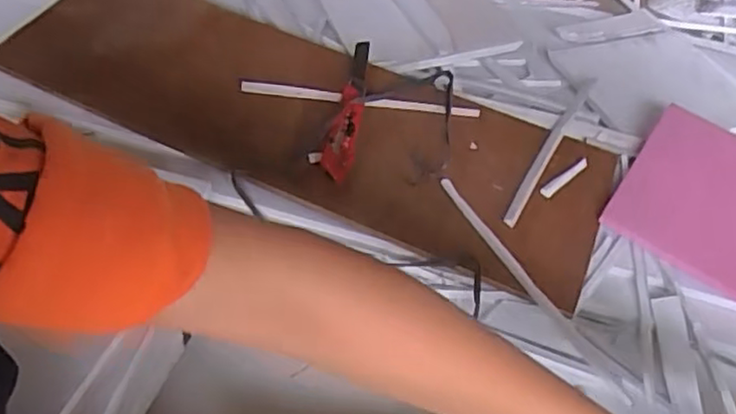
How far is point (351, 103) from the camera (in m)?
0.733
